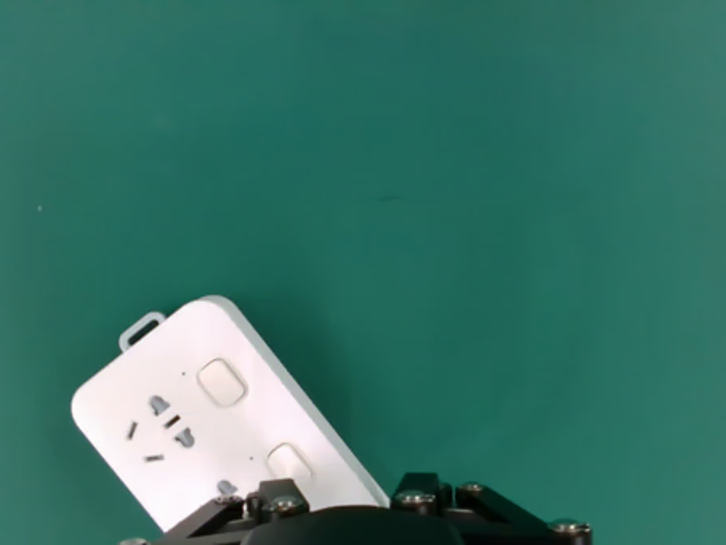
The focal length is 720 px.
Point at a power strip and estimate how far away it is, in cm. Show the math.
Position in the image: (199, 419)
Edges: (144, 507), (297, 385)
Apparent size = sqrt((297 - 144)^2 + (507 - 385)^2) = 196 px
Physical size ≈ 7.7 cm
Depth = focal length * physical size / apparent size = 720 * 7.7 / 196 = 28.3 cm
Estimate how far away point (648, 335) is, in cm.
30.7
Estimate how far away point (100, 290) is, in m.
0.305
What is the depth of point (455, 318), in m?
0.307
